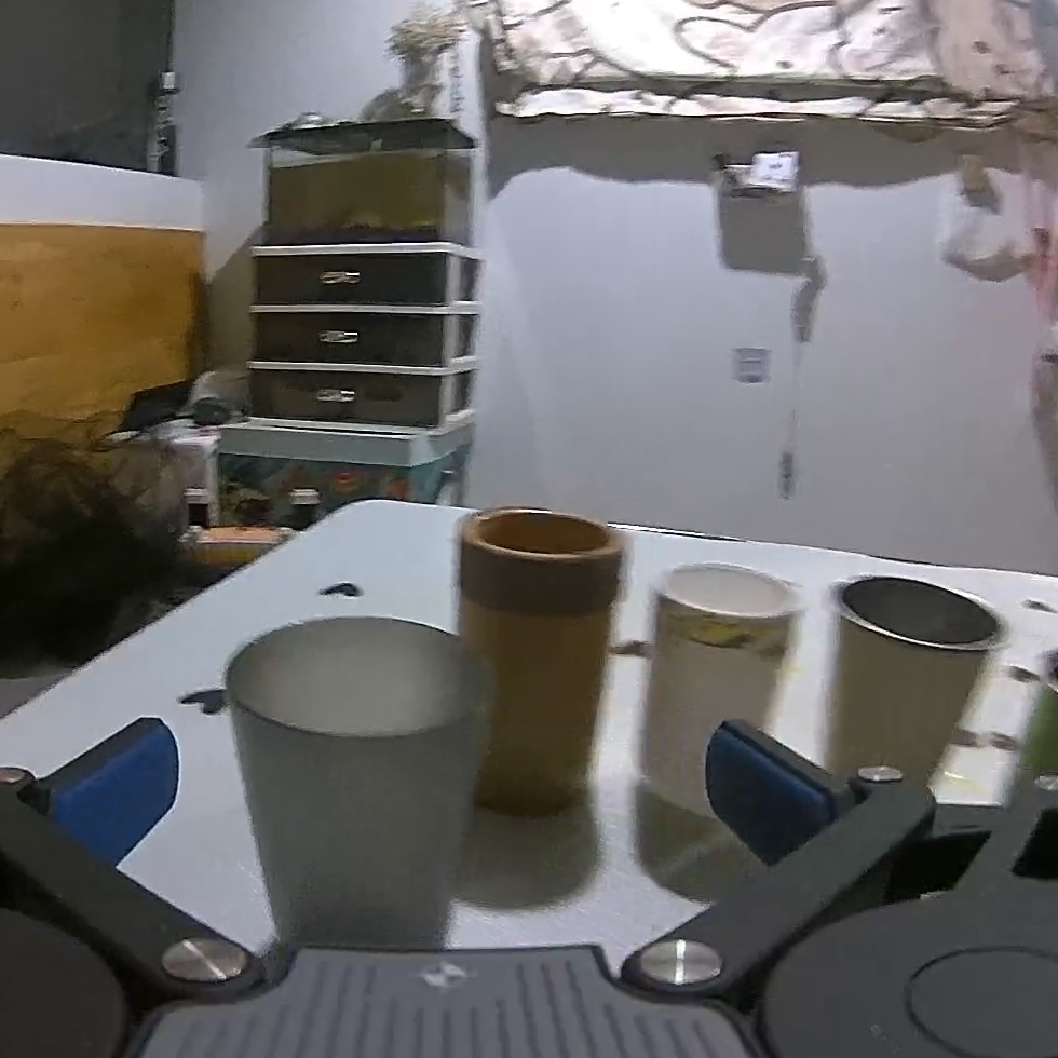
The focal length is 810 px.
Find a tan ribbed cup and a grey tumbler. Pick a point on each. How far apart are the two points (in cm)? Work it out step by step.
Tan ribbed cup: at (537, 577), depth ≈ 30.4 cm
Grey tumbler: at (368, 883), depth ≈ 21.3 cm
Offset in the image plane ≈ 10.1 cm
Depth offset = 30.4 − 21.3 = 9.1 cm
Distance = √(offset in the image plane² + depth offset²) = √(10.1² + 9.1²) = 13.6 cm
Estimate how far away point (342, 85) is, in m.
1.281
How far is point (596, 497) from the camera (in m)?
1.361
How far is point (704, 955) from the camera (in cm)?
6.1
